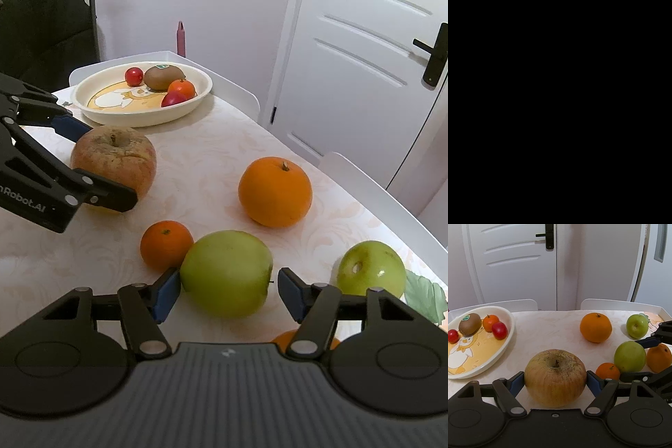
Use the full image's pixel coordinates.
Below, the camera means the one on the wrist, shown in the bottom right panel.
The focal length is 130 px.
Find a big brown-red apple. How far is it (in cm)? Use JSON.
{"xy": [555, 377], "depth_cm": 11.7}
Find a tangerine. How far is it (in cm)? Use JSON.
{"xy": [490, 322], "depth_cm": 23.5}
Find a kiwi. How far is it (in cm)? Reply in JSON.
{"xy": [469, 324], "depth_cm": 22.4}
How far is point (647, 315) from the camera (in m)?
0.30
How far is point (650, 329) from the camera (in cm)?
27.0
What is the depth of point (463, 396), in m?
0.07
